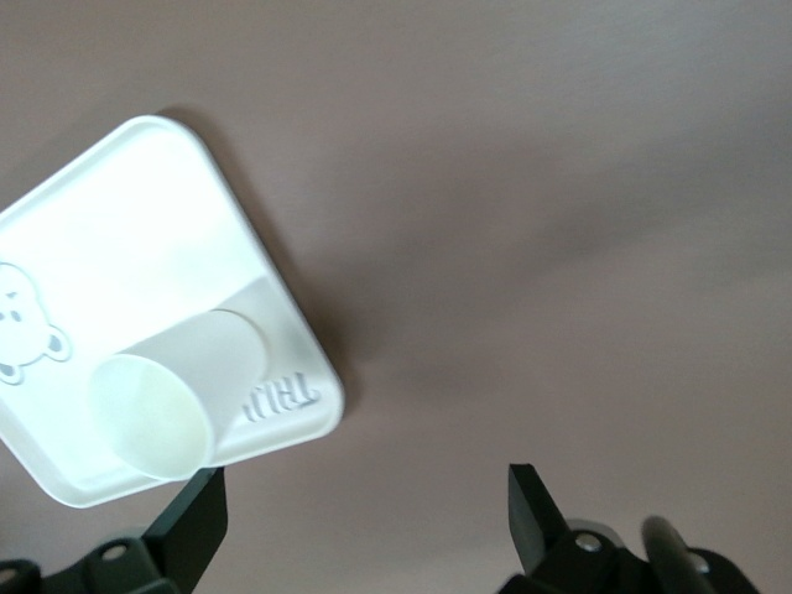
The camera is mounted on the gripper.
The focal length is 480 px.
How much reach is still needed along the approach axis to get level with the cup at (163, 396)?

About 11.7 centimeters along the axis.

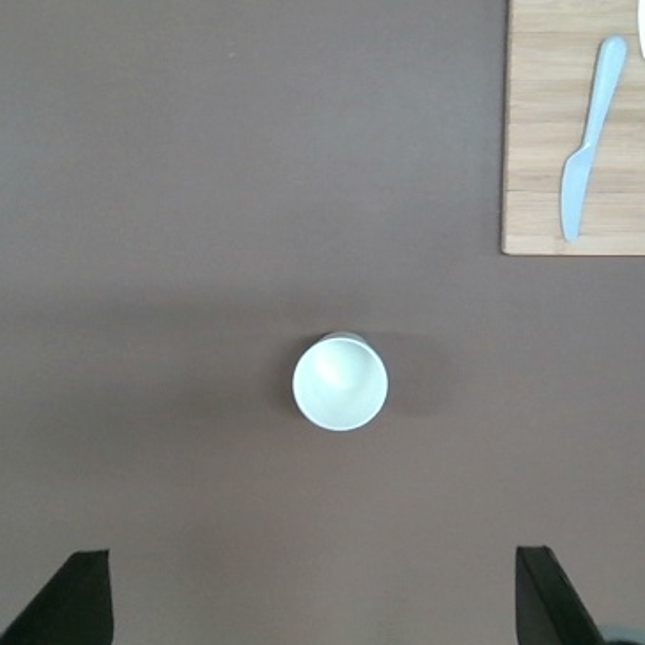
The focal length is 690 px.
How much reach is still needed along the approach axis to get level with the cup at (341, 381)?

About 42.9 centimeters along the axis.

